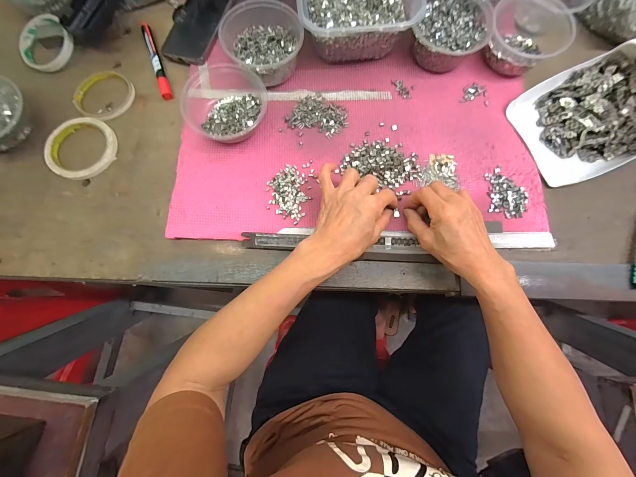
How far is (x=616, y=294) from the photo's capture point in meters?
0.36

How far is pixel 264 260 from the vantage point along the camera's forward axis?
1.251ft

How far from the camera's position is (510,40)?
0.45 m

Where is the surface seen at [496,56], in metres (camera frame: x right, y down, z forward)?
(0.266, -0.273, 0.412)

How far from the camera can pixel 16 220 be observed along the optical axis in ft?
1.27

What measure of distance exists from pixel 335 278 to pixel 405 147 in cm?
21.9

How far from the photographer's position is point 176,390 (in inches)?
10.61

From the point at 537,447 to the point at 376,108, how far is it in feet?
1.53

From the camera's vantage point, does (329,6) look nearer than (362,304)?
Yes

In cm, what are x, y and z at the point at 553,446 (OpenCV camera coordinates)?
(24.3, 21.5, 28.4)

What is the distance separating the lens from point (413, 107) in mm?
422

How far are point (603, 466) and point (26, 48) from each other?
2.975 feet

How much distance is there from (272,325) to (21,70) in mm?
554

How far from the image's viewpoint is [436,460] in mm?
375

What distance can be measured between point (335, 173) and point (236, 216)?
15.2cm

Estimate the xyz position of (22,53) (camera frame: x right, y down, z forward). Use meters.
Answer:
(-0.467, -0.293, 0.436)

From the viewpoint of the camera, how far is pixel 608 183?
39.9 cm

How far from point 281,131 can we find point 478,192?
29.9 centimetres

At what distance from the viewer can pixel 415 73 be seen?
1.420 ft

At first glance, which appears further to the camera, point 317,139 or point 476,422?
point 476,422
